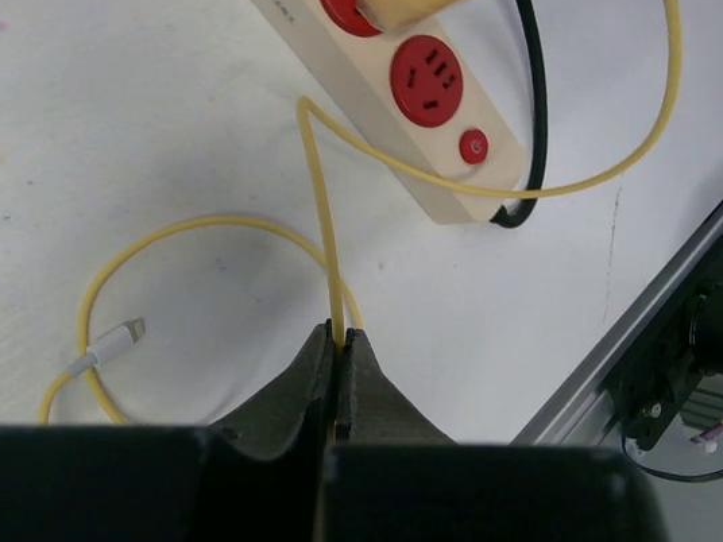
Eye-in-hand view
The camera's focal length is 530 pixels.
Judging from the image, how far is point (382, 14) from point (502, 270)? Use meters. 0.150m
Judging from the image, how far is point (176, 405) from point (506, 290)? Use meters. 0.179m
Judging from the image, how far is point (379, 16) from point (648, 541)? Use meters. 0.195m
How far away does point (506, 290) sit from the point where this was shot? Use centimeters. 28.9cm
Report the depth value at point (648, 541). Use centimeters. 3.0cm
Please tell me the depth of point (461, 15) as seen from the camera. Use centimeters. 26.0cm
